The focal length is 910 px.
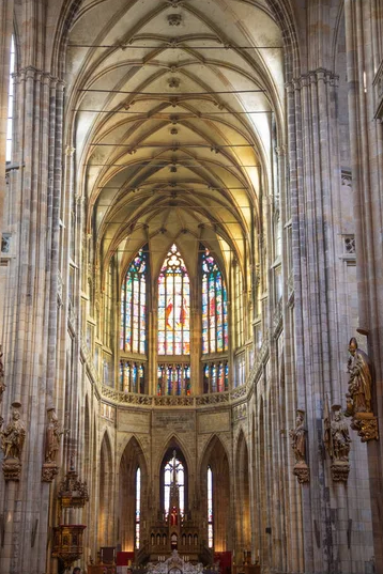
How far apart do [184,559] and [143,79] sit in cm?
2468

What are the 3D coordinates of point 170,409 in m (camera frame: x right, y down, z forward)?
(-1.22, 7.17, 52.85)

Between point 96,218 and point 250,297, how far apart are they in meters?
9.11

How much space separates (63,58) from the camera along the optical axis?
97.2 feet

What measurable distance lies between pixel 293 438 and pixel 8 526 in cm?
874

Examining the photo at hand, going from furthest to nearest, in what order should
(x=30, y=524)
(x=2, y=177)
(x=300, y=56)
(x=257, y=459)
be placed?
(x=257, y=459)
(x=300, y=56)
(x=30, y=524)
(x=2, y=177)

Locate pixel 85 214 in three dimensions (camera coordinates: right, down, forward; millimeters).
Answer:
(-5017, -3428, 42788)

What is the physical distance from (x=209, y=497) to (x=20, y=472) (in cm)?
2943

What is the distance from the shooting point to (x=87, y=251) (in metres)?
43.0

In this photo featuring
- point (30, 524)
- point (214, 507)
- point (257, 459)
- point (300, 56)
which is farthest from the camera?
point (214, 507)

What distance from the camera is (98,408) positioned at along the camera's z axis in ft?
158

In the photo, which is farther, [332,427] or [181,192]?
[181,192]

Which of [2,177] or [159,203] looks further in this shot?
[159,203]

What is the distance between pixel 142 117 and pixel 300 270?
16074 millimetres

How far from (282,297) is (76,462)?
11.4 meters

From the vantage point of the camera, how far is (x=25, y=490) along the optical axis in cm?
2474

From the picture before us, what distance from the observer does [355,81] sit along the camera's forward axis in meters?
19.1

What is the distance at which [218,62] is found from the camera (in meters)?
37.2

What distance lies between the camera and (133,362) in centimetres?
5359

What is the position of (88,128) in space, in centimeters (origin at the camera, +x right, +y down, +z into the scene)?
(-439, -673, 3864)

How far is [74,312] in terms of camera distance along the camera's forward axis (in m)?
36.5

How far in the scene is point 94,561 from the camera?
45.0 metres

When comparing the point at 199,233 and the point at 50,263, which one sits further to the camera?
the point at 199,233
